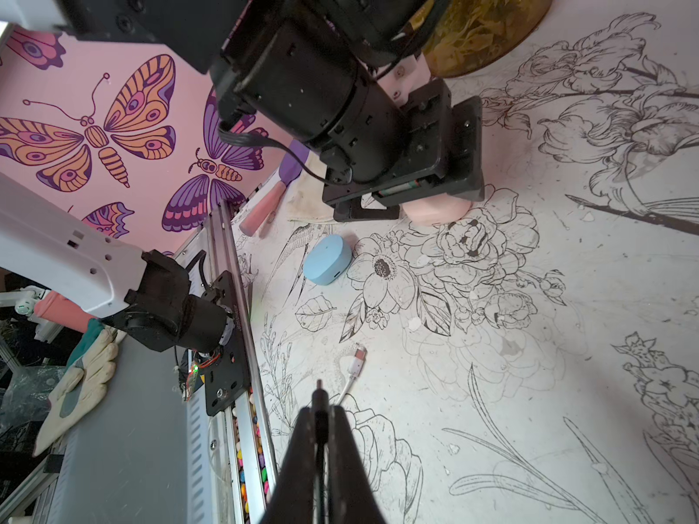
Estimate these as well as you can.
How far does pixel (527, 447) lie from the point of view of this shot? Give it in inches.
7.6
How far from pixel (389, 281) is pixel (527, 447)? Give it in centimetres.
15.3
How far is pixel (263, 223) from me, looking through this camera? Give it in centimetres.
48.2
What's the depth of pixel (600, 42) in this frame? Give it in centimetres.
28.3
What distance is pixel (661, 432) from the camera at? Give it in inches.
6.7
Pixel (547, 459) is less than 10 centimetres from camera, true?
No
